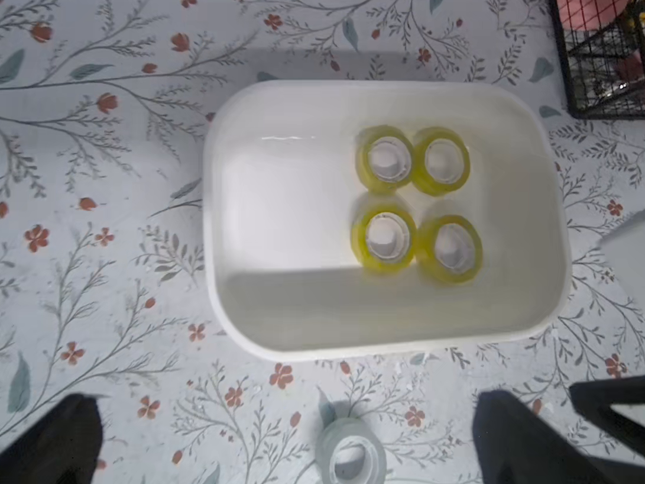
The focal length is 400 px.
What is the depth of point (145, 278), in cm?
29.1
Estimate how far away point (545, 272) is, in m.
0.272
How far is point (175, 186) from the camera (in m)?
0.307
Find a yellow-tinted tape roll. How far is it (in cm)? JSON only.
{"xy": [434, 185], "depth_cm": 31.9}
